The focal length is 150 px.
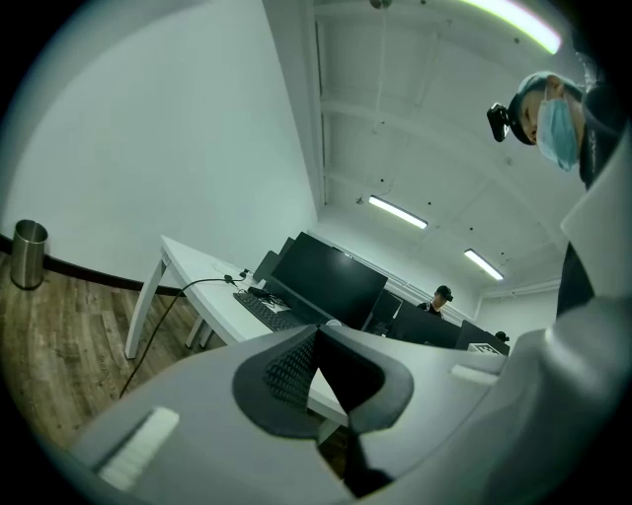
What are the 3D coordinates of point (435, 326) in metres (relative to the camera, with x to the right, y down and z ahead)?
(0.901, 0.567, 0.870)

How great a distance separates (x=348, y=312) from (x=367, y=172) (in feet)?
10.225

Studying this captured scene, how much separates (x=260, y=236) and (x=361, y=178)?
2.509 m

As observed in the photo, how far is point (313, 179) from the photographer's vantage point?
9.609ft

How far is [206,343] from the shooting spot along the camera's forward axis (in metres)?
0.936

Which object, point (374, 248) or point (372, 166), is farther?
point (374, 248)

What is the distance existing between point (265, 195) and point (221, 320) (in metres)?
2.013

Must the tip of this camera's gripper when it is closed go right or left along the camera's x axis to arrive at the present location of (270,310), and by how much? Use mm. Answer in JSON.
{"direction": "left", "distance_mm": 200}

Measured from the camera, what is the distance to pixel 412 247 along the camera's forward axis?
3546 millimetres

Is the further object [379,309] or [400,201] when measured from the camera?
[400,201]

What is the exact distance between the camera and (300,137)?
2.006 metres

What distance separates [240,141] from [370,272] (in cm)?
175.4

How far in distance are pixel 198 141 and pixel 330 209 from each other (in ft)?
11.764

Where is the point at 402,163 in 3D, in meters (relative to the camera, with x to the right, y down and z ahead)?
(1.572, -1.617, 2.257)

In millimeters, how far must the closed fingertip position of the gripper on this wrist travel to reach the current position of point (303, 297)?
628

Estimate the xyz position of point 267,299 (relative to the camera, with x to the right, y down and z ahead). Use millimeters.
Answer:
(-262, 257, 759)

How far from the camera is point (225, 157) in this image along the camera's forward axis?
4.014ft

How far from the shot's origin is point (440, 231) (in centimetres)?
281.0

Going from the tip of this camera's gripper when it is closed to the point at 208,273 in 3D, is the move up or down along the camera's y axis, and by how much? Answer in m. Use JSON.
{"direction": "down", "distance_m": 0.038}

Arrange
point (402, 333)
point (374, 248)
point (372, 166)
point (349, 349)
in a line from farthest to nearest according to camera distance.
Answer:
point (374, 248)
point (372, 166)
point (402, 333)
point (349, 349)

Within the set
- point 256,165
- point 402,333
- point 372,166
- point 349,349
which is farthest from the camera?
point 372,166

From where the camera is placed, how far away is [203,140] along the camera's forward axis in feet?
3.086

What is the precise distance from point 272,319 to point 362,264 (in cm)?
49.5

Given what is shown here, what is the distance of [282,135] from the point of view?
1719 millimetres

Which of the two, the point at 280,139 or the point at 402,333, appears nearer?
the point at 402,333

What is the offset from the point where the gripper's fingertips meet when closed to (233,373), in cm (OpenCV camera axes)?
(-4.1, -0.5, -6.5)

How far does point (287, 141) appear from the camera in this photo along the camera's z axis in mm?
1857
